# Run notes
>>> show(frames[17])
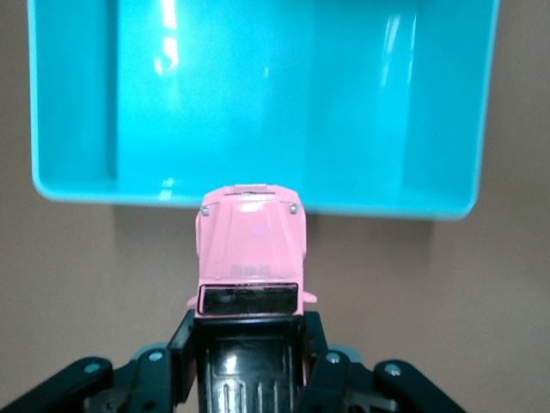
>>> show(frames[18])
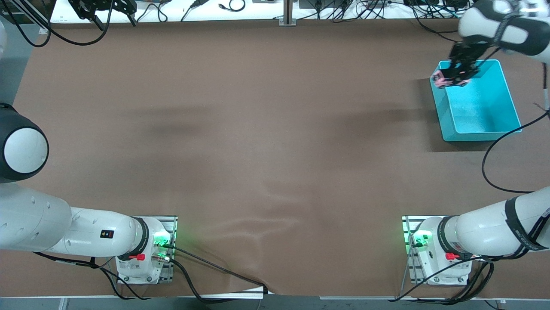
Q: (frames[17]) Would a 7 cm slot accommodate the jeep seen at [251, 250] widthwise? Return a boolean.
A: True
